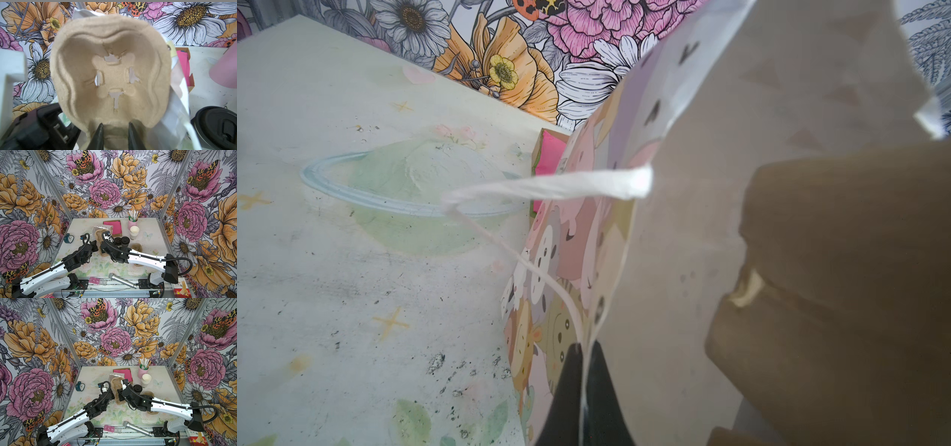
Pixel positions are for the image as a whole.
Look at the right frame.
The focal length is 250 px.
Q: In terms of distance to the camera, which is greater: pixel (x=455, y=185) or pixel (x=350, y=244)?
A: pixel (x=455, y=185)
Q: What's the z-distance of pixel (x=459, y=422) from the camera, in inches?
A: approx. 9.2 inches
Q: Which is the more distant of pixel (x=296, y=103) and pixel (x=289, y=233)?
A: pixel (x=296, y=103)
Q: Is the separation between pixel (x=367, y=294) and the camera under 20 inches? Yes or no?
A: yes
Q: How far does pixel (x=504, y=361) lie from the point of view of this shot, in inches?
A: approx. 10.9 inches
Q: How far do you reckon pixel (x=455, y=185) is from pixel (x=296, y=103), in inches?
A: approx. 8.6 inches
